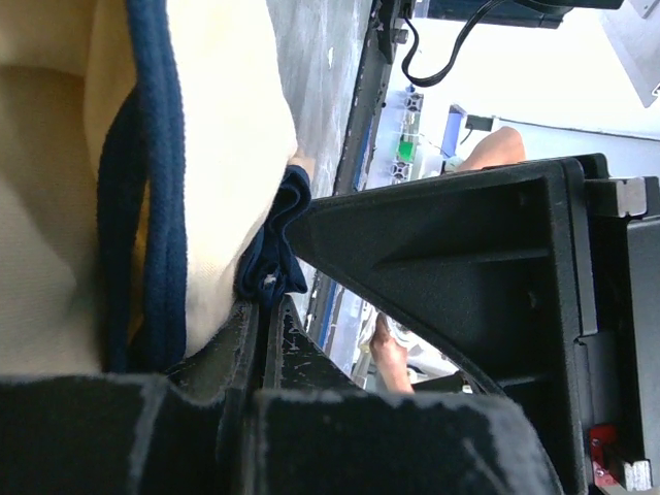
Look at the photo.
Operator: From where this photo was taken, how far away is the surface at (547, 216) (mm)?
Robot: Estimated at 125 mm.
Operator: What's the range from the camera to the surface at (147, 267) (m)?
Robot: Around 0.067 m.
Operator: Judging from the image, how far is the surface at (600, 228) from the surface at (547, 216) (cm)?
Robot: Roughly 1.7 cm.
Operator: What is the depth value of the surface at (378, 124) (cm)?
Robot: Estimated at 40.4 cm.
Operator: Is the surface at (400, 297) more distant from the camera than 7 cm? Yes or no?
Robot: Yes.
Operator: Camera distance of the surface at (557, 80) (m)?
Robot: Roughly 1.894 m from the viewpoint.
